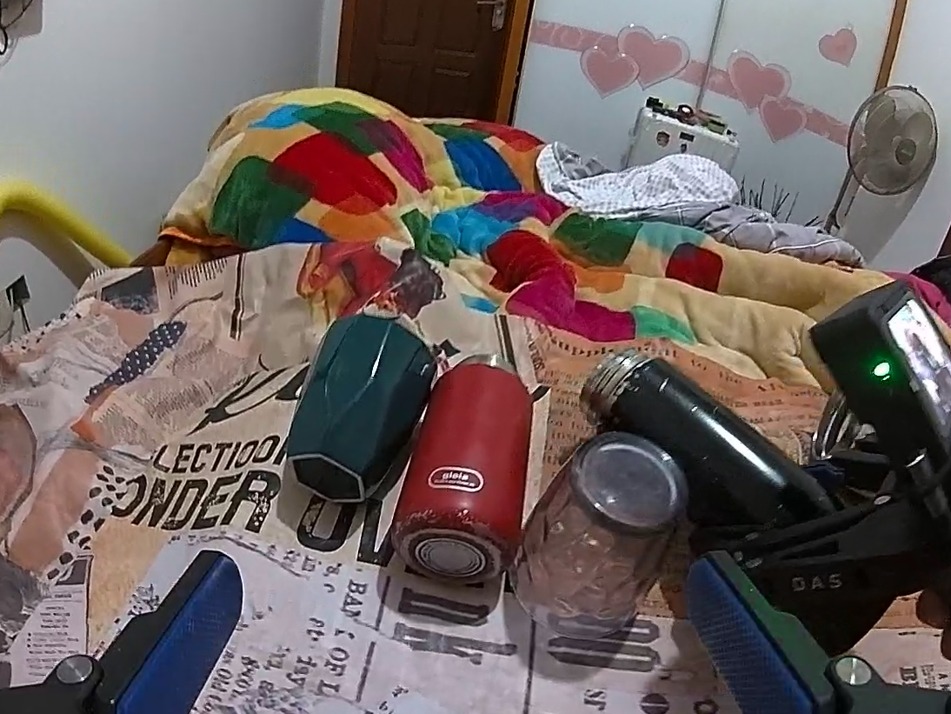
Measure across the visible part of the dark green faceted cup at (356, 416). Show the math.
Real span ~ 10.5 cm
Endpoints: (325, 498), (394, 317)
Apparent span = sqrt((394 - 325)**2 + (498 - 317)**2) = 194 px
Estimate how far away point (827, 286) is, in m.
0.619
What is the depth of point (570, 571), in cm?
21.6
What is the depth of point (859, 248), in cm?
169.9
